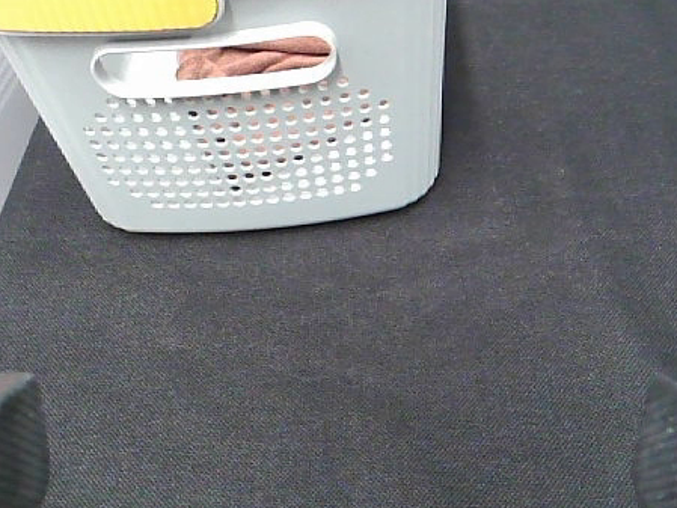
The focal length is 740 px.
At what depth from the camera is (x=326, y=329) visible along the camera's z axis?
0.422 m

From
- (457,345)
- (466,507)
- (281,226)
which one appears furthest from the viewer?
(281,226)

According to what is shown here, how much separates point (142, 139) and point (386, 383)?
0.186 meters

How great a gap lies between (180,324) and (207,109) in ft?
0.426

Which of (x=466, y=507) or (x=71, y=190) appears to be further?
(x=71, y=190)

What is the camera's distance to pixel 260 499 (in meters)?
0.367

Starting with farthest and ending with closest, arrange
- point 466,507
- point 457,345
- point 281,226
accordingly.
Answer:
point 281,226 > point 457,345 > point 466,507

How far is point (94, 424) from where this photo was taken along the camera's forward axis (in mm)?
404

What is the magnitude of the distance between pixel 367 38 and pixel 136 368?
22.1cm

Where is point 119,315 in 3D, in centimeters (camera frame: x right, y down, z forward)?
(-13.0, 3.7, 44.6)

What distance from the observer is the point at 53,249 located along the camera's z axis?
48.7cm

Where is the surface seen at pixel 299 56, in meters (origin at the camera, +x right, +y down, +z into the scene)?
(-0.020, -0.100, 0.375)

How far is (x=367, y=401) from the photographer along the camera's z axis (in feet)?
1.284

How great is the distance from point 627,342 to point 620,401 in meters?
0.034

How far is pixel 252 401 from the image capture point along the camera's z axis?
0.400 metres

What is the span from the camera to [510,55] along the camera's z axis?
551 mm

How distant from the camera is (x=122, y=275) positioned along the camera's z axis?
0.466 m

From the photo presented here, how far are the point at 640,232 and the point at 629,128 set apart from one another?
0.090 m

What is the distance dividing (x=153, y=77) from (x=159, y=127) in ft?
0.087

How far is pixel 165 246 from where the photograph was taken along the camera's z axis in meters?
0.476

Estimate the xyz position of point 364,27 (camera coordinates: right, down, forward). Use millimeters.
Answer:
(12, -106, 347)

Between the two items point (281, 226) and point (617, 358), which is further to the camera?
point (281, 226)
